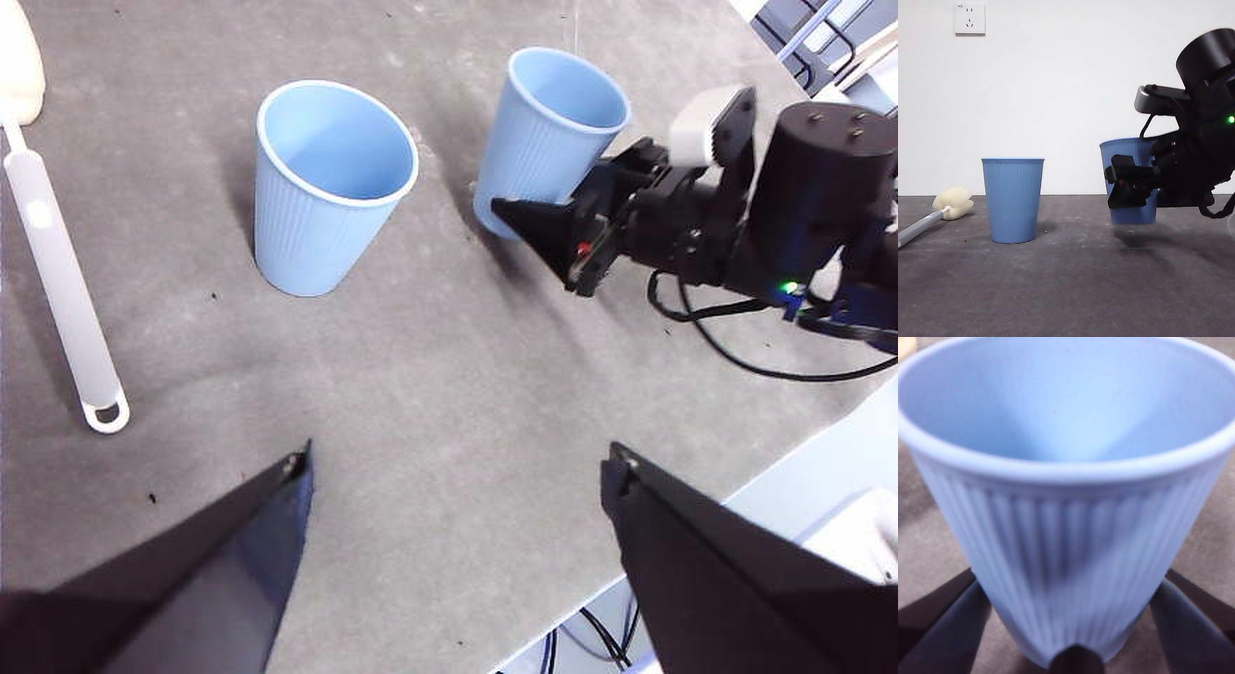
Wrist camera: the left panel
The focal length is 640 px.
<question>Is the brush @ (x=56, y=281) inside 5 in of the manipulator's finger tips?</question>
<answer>Nope.</answer>
